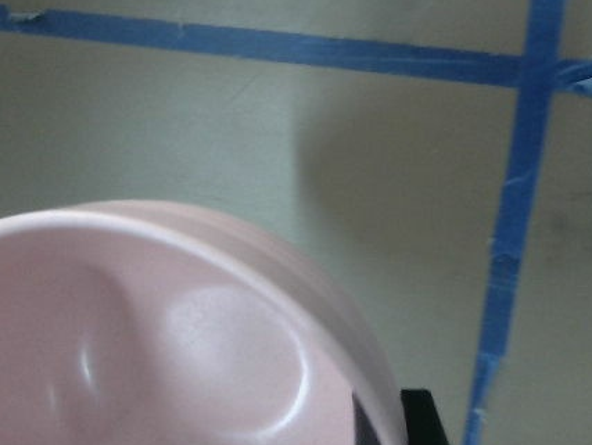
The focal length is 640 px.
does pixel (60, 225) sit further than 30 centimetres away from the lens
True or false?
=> False.
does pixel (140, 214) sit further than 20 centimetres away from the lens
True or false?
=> False.
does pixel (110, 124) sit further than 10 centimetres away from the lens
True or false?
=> True.
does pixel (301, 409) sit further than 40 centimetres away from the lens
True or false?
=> False.
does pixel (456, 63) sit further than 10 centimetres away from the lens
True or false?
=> True.
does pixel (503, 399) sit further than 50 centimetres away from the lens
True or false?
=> False.
